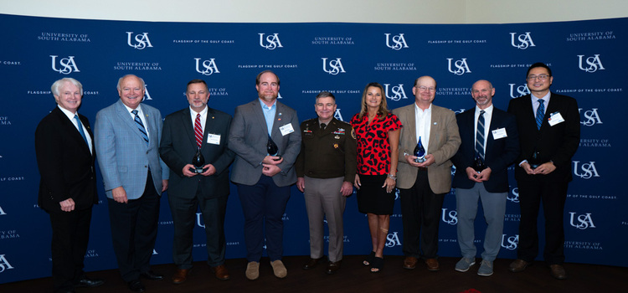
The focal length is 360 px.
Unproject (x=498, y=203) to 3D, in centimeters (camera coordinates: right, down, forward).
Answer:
(176, 55, 340)

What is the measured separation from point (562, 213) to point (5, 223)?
5289 millimetres

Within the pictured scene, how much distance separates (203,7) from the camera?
14.5 ft

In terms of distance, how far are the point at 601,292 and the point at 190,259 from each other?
12.1 feet

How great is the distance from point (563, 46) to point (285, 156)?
124 inches

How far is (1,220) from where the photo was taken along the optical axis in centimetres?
338

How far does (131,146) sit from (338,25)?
96.5 inches

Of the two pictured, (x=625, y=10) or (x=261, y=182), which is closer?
(x=261, y=182)

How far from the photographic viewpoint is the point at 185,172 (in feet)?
10.2

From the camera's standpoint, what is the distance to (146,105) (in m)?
3.27

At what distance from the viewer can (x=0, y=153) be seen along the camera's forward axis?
3334 mm

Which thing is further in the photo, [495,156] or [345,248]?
[345,248]

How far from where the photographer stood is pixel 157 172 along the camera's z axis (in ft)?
10.6

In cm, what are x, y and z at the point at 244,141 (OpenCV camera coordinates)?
(-64, -4, 327)

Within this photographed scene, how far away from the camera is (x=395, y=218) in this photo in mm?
4117

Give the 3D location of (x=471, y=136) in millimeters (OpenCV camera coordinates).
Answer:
(1519, -93, 3434)

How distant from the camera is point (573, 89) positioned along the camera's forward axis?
3.76 m

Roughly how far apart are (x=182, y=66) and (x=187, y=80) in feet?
0.51

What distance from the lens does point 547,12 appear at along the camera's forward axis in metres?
4.73

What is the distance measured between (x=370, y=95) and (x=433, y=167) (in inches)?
36.2

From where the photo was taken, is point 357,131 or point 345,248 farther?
point 345,248
